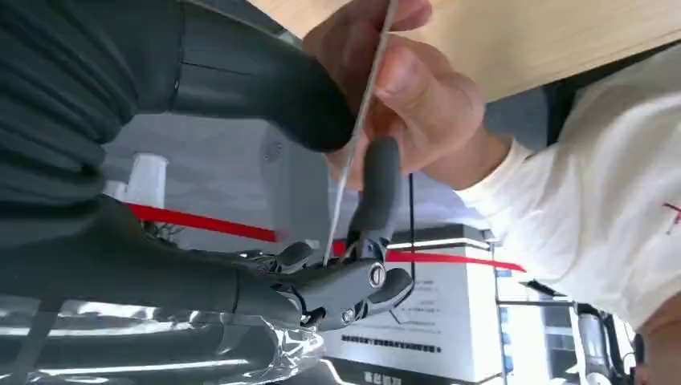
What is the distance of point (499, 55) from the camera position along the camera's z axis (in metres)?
0.417

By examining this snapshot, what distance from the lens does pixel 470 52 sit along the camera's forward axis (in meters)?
0.411

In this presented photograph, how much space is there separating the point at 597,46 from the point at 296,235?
95.9cm

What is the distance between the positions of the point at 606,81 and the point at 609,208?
0.682ft

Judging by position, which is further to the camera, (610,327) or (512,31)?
(610,327)

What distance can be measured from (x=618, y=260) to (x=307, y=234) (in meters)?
0.878

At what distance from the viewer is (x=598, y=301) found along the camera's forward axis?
22.58 inches

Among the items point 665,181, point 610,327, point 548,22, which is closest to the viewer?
point 548,22

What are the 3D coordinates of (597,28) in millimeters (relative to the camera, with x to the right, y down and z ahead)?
(275, -180, 370)

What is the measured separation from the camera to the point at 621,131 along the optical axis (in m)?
0.525

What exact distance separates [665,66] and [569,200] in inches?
9.13

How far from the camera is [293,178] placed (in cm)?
120.7

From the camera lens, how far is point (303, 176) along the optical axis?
4.055 ft

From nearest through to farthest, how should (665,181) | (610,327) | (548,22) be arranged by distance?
(548,22), (665,181), (610,327)

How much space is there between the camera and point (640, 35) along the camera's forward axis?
1.240ft

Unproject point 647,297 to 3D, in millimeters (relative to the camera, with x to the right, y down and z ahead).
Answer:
(473, 159, 531)

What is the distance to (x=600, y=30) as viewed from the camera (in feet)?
1.224

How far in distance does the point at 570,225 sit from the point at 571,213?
2.0 cm

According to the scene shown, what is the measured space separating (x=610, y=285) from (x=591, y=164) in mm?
199

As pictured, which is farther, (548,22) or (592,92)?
(592,92)

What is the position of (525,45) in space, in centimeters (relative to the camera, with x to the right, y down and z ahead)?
(21.3, -17.3, 39.8)

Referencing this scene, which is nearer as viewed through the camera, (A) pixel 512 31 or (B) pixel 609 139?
(A) pixel 512 31

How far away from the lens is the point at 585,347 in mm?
1494
